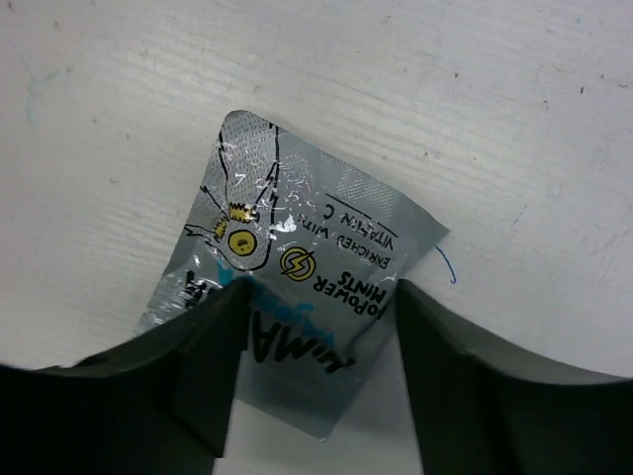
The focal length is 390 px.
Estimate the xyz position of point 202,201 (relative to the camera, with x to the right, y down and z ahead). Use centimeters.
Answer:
(-4.3, -1.5, 13.5)

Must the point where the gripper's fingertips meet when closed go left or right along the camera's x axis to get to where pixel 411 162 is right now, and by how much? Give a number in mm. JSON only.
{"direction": "right", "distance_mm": 33}

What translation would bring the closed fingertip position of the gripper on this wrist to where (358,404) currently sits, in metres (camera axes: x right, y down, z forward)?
(0.015, 0.045, 0.003)

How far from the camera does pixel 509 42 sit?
0.444ft

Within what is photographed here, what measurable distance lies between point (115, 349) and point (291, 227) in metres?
0.068

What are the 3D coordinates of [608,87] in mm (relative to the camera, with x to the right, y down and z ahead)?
(101, -55, 136)

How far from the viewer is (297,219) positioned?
13.2cm

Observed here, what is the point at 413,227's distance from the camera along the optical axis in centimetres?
13.7

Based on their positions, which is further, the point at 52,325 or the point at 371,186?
the point at 52,325

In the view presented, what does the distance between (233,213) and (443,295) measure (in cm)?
8.2

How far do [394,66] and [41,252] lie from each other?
0.500 ft

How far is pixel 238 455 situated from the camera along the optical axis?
0.159 m

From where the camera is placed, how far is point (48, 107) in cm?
14.4

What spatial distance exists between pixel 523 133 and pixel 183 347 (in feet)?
0.433

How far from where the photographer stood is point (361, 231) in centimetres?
13.3

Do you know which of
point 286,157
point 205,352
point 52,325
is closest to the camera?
point 205,352

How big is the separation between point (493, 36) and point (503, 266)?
0.083m

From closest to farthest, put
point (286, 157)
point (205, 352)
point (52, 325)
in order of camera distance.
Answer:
point (205, 352)
point (286, 157)
point (52, 325)

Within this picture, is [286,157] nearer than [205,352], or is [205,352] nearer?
[205,352]

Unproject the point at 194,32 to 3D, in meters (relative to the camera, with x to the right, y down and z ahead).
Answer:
(-0.047, -0.076, 0.139)

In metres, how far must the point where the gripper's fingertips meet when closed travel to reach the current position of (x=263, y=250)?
0.029

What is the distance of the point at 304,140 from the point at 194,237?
53 mm

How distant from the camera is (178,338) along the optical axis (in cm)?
8.8

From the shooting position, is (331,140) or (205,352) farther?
(331,140)

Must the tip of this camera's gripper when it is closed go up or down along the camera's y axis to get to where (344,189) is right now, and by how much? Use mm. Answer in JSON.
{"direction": "up", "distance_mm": 36}

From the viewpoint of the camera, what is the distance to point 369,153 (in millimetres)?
142

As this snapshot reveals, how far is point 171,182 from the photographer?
14.6cm
